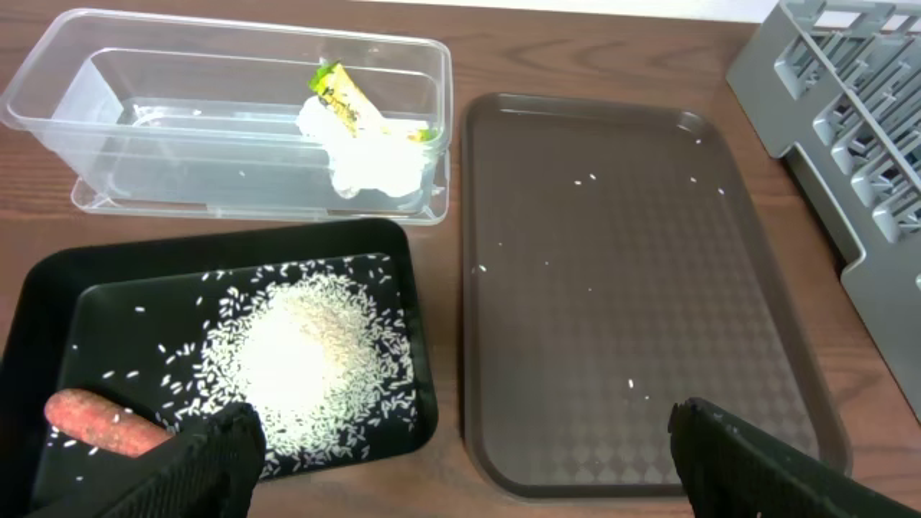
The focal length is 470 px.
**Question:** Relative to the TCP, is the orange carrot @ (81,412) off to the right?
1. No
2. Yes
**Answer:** 1.

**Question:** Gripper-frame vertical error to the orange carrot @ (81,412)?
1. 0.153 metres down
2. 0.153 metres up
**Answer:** 1.

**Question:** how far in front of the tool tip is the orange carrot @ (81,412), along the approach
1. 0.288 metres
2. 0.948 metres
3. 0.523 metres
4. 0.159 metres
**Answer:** 4.

